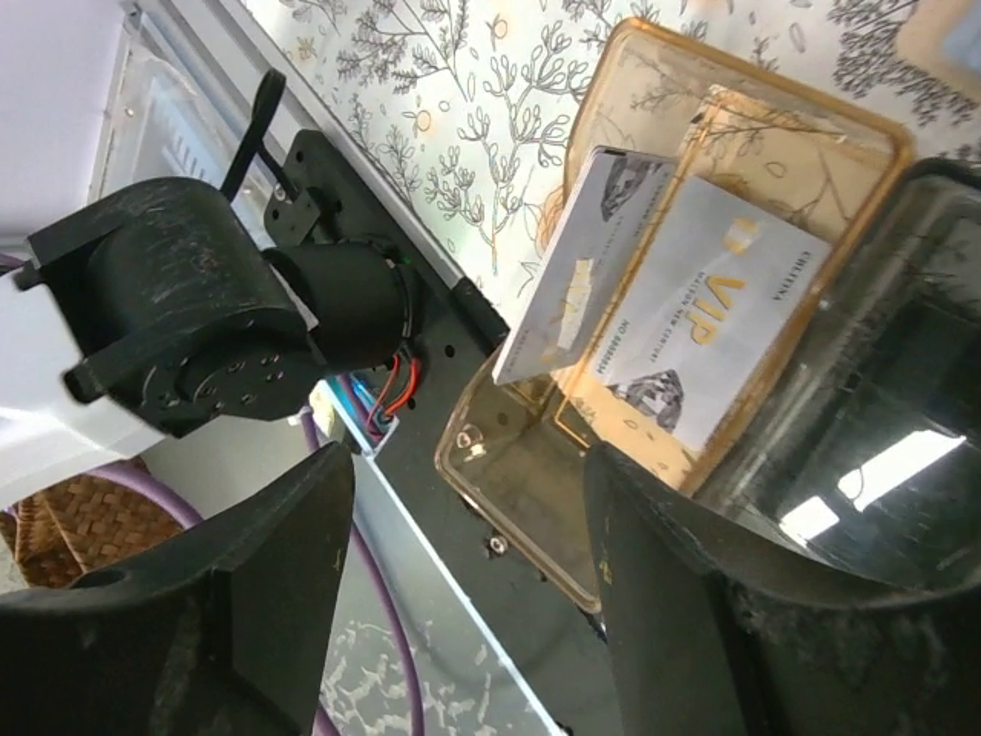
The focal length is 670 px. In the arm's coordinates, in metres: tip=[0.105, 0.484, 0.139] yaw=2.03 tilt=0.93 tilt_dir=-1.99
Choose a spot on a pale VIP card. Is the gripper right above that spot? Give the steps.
Pale VIP card: at (733, 261)
Going straight down, the gripper lands at: (696, 368)
Error right in the image ≈ 0.011 m
Error up in the image ≈ 0.038 m
Image right, in the arm's axes = (cos(yaw), sin(yaw)) = (cos(2.03), sin(2.03)) = (-0.443, 0.896)
Image up, in the arm's axes = (-sin(yaw), cos(yaw)) = (-0.896, -0.443)
Move = error right × image right + error up × image up = 0.011 × (-0.443, 0.896) + 0.038 × (-0.896, -0.443) = (-0.039, -0.007) m
Goal = tip + move = (0.105, 0.484) + (-0.039, -0.007) = (0.066, 0.477) m
Length of the move = √((-0.039)² + (-0.007)²) = 0.040 m
Lined up (within 0.02 m)? 0.040 ≥ 0.02, so no
